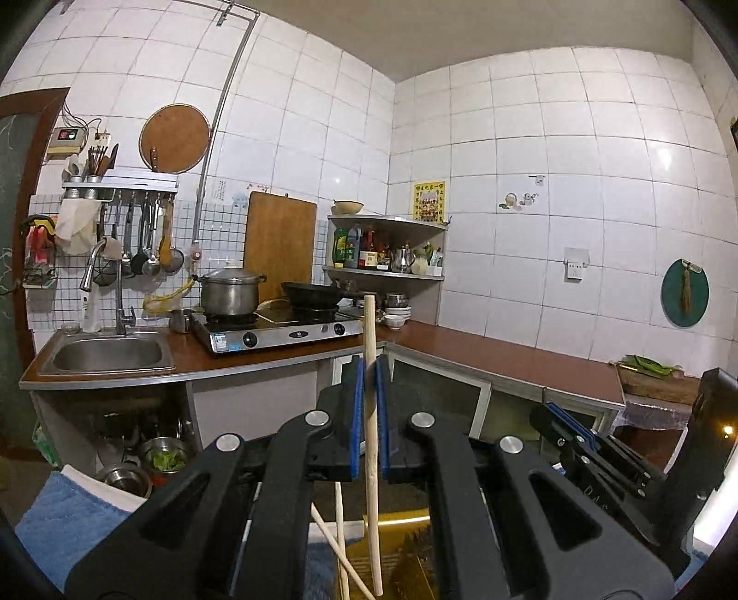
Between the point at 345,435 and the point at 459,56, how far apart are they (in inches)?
91.64

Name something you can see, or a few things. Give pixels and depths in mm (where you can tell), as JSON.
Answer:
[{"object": "utensil rack", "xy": [120, 184]}, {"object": "gas stove", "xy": [276, 330], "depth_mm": 995}, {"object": "sink", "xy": [108, 355]}, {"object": "pale wooden chopstick", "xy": [371, 443]}, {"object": "kitchen counter", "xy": [485, 350], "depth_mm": 1276}]

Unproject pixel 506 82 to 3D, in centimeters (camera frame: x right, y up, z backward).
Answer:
(90.4, 139.0, -132.0)

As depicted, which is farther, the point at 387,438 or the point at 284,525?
the point at 387,438

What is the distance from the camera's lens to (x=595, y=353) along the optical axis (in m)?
1.102

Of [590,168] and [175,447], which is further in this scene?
[590,168]

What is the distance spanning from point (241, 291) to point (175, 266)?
1.374 ft

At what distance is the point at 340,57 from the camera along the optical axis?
152.0cm

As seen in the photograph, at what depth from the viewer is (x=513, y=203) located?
1.416m

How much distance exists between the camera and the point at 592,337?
1.119m

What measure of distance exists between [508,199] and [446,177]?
0.463 meters

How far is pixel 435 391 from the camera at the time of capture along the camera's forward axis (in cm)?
116.2

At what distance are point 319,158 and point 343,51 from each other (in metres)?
0.965

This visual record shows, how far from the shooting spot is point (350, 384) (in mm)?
99

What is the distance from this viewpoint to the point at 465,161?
5.280ft

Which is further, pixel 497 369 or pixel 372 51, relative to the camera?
pixel 372 51

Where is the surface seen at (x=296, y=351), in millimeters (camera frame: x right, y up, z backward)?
(-270, -214, -1023)

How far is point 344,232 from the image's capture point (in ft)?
5.647
